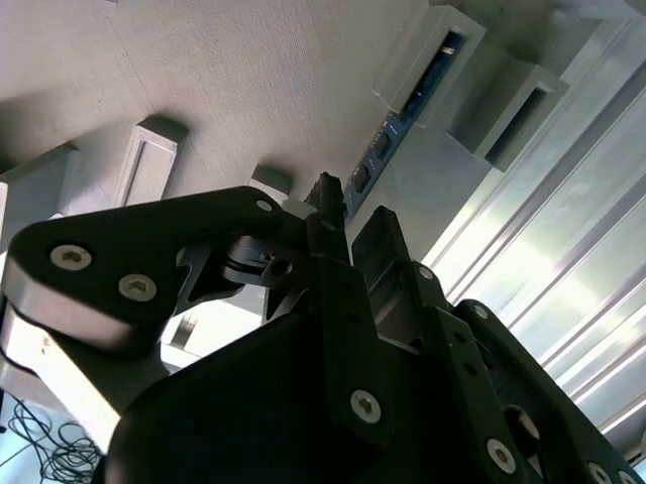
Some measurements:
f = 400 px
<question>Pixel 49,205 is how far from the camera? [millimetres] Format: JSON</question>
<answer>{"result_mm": 166}</answer>
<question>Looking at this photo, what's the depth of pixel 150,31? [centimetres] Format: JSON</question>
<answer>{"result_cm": 14.2}</answer>
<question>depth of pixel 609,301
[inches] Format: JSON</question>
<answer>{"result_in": 8.5}</answer>
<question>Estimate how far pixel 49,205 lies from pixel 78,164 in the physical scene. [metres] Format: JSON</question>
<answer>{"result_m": 0.021}</answer>
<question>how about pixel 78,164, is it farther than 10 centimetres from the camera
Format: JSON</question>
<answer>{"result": true}</answer>
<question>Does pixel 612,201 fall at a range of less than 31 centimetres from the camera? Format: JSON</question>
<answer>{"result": true}</answer>
